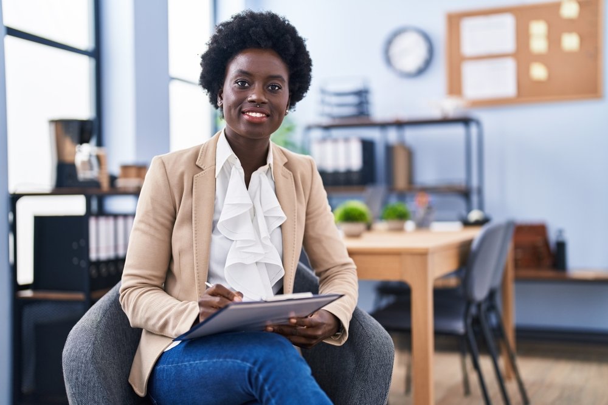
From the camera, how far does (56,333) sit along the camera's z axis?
2602 millimetres

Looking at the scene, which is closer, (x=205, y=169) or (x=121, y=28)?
(x=205, y=169)

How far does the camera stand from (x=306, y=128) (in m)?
4.53

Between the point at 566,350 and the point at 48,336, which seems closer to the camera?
the point at 48,336

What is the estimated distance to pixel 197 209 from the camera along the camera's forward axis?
151cm

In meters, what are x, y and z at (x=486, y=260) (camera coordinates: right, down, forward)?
(0.70, 0.22, 2.54)

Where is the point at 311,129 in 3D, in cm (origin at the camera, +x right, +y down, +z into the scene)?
(6, -53, 483)

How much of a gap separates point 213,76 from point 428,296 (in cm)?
100

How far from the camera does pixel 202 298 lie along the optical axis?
133cm

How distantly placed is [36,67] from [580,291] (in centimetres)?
339

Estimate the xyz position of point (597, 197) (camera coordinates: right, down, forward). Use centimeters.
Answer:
(185, -3, 418)

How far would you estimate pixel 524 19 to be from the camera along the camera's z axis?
432 cm

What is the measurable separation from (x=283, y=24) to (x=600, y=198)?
322 centimetres

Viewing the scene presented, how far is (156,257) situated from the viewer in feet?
4.78

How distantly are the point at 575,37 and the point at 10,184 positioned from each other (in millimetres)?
3408

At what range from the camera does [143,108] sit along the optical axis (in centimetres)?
335

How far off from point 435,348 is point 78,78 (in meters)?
2.59

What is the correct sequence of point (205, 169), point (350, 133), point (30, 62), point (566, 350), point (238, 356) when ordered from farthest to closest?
point (350, 133), point (566, 350), point (30, 62), point (205, 169), point (238, 356)

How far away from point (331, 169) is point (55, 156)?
212 cm

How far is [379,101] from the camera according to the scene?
4.69m

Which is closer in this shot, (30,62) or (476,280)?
(476,280)

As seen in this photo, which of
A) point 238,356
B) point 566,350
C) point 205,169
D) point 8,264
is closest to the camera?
point 238,356

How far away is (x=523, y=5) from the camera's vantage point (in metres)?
4.31
